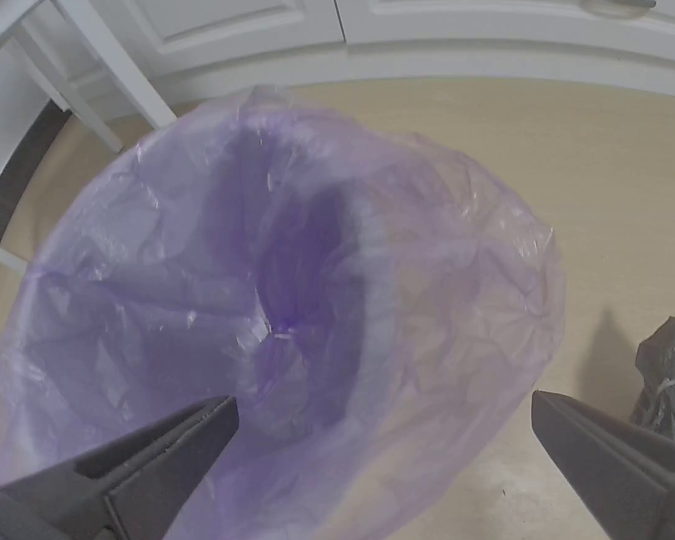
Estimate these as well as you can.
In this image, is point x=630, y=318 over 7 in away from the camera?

Yes

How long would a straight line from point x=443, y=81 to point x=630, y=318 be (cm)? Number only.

44.1

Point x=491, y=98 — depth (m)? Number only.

0.417

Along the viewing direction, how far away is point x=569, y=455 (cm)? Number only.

6.6

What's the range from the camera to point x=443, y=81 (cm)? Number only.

45.4

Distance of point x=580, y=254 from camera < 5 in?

No

